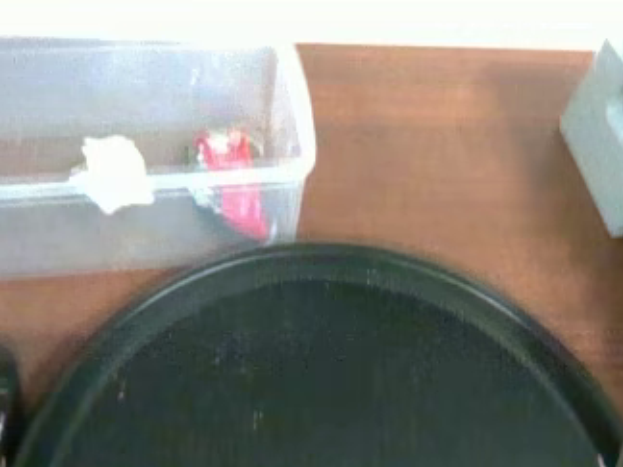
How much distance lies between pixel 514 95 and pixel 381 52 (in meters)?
0.148

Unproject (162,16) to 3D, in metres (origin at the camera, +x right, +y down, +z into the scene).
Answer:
(-0.156, -0.228, 0.660)

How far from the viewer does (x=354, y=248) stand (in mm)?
456

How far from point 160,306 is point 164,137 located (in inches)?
7.86

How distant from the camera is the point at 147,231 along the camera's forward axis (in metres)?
0.419

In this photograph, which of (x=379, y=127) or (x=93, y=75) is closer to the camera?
(x=93, y=75)

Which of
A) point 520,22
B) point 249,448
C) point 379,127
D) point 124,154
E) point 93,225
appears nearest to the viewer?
point 249,448

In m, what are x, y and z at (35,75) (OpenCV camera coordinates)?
(-0.226, -0.129, 0.514)

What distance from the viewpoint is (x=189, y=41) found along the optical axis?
0.511 metres

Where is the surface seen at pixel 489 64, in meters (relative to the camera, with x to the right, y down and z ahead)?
(0.194, -0.184, 0.681)

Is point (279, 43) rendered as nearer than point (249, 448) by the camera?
No

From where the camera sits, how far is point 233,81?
542 millimetres

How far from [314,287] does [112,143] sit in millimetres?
230

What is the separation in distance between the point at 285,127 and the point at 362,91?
0.624 ft

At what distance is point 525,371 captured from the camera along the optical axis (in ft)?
1.364

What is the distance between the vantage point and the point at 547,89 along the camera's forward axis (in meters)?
0.656

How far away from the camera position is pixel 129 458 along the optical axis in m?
0.358

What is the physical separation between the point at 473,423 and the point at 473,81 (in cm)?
39.2

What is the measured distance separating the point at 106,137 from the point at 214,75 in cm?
11.1

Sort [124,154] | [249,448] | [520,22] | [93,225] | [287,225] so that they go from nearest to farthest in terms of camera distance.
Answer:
1. [249,448]
2. [93,225]
3. [287,225]
4. [124,154]
5. [520,22]

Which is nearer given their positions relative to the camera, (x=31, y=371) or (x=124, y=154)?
(x=31, y=371)

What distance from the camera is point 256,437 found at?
0.373 metres

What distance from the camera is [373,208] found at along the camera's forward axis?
20.38 inches
